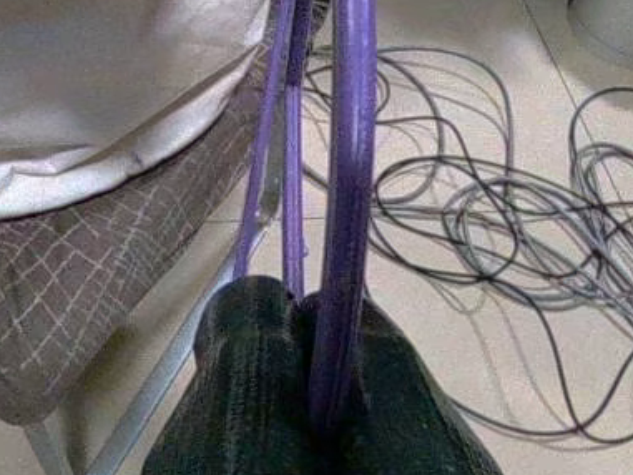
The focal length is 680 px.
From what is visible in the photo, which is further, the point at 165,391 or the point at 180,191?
the point at 165,391

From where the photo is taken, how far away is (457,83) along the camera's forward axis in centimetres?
115.1

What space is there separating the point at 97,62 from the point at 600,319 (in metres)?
0.826

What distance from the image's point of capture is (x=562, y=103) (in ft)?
3.841

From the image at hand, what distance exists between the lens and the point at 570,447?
2.812 ft

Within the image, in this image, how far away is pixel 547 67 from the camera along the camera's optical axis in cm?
121.3

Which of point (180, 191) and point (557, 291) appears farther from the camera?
point (557, 291)

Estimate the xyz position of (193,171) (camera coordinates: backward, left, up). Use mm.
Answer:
(-457, 85, 45)

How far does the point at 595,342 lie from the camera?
0.943m

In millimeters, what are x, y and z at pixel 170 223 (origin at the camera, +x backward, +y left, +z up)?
(-438, 98, 9)

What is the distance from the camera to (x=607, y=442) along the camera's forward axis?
0.871 metres

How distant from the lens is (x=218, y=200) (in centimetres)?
49.0

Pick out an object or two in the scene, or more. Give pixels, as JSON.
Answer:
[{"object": "purple hanger", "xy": [353, 77]}]

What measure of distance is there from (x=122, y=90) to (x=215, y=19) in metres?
0.073

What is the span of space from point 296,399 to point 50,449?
0.466m

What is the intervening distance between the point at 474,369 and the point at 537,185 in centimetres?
33.5

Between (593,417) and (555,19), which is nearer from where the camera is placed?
(593,417)

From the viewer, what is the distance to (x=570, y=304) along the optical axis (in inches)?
38.05
